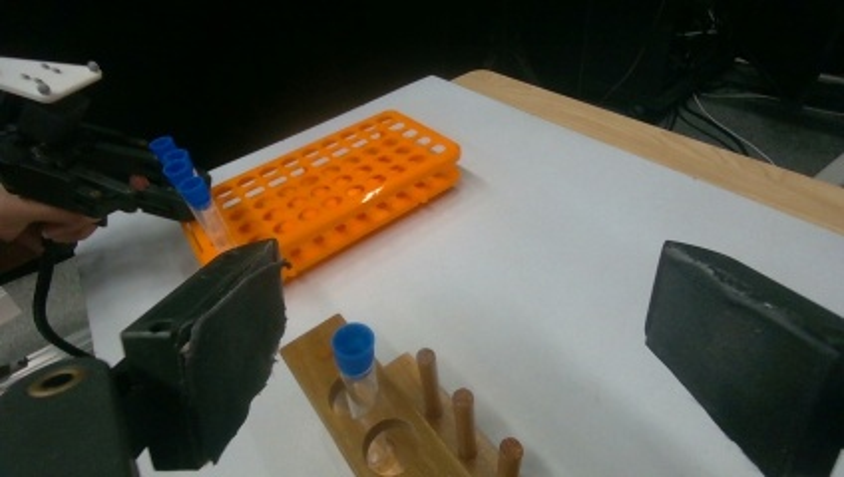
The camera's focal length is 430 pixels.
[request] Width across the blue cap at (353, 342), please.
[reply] 0.6in
